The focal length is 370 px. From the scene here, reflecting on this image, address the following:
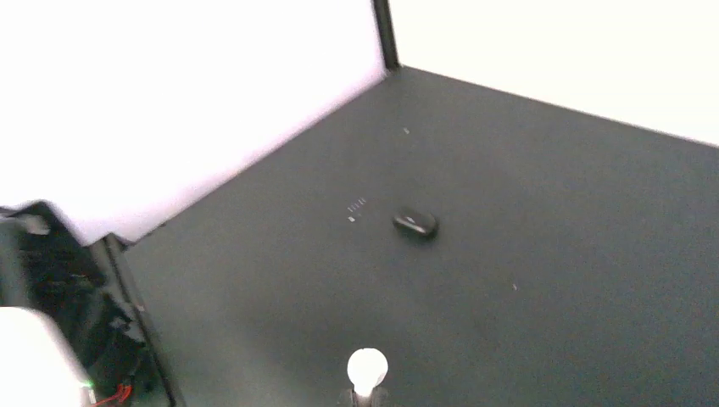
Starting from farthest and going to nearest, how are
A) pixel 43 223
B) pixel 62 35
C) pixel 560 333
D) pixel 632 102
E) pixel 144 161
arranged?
pixel 144 161
pixel 632 102
pixel 62 35
pixel 560 333
pixel 43 223

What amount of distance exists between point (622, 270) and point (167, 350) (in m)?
0.554

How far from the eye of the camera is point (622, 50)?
0.532 metres

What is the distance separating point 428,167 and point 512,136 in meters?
0.148

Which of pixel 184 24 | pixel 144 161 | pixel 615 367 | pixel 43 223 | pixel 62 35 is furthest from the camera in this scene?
pixel 144 161

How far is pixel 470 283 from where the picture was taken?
1.433 feet

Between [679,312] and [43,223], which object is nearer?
[43,223]

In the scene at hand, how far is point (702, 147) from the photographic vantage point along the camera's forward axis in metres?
0.496

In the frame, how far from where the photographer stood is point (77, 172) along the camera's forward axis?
61.2 cm

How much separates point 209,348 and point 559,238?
0.456 meters

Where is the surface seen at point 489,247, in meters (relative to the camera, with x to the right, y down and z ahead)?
(0.171, 0.054, 0.466)

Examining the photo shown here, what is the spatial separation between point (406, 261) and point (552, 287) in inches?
6.73

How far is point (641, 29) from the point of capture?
50.1 centimetres

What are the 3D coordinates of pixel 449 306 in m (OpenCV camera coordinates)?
(0.109, 0.118, 0.423)

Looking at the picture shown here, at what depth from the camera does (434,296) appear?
437 mm

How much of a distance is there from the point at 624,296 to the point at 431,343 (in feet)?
0.689

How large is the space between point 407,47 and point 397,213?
20.88 inches

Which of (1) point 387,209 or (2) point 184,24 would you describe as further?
(2) point 184,24

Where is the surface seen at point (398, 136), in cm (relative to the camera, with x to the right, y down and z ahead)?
(8.0, -12.5, 67.9)

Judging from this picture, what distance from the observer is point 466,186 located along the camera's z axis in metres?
0.551

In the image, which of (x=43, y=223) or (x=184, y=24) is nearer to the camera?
(x=43, y=223)

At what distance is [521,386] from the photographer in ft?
1.145

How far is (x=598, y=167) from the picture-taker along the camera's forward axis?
0.515 metres
